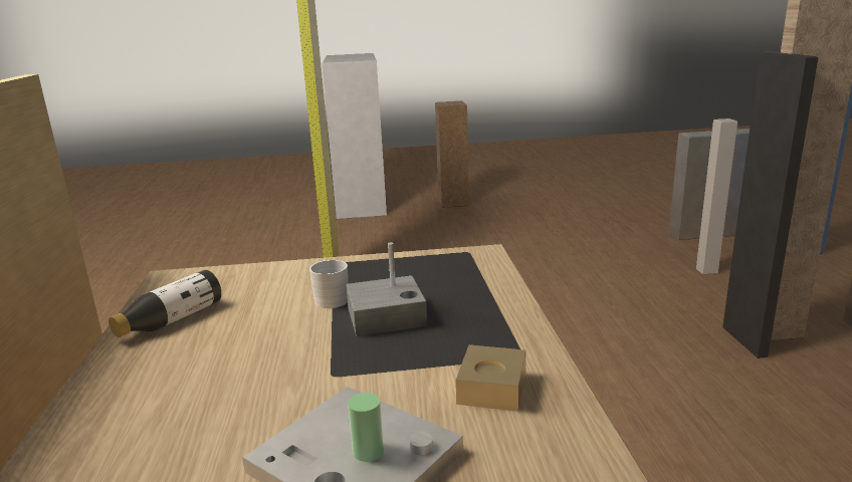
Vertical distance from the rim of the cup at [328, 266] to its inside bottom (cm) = 5 cm
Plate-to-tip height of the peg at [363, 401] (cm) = 6 cm
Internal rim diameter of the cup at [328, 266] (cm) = 5 cm
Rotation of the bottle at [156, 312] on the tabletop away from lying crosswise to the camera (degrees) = 55°
